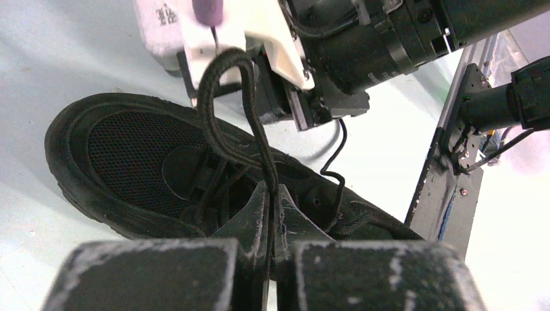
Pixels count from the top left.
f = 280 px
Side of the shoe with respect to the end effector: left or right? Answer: Left.
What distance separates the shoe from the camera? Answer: 5.8 inches.
